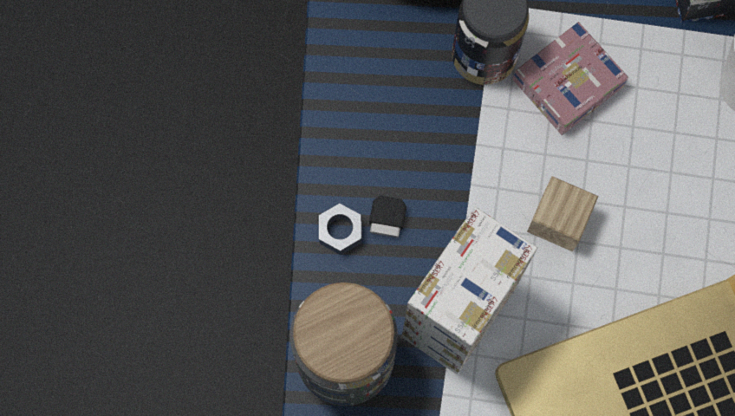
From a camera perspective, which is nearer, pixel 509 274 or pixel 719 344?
pixel 509 274

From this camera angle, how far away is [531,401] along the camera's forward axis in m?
1.243

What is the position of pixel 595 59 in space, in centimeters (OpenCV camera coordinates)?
(21.4, -14.0, 130.9)

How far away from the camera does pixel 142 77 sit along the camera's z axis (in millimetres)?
1979

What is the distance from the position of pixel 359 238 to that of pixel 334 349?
0.565 feet

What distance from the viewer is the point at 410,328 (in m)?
1.199

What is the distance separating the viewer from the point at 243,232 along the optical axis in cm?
192.2

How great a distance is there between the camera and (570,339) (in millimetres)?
1258

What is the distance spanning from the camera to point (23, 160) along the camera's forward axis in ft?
6.386

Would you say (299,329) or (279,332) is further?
(279,332)

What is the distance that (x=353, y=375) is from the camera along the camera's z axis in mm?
1120

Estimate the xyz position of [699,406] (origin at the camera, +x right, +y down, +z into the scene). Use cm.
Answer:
(29.7, 17.8, 124.3)

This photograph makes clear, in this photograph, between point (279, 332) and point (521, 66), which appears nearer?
point (521, 66)

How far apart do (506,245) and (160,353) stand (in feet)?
2.857

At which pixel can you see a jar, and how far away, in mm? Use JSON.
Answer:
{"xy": [489, 38], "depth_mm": 1219}

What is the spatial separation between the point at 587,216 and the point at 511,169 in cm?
9.6

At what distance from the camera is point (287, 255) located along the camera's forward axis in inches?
75.36

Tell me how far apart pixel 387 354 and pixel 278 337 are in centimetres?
77.3
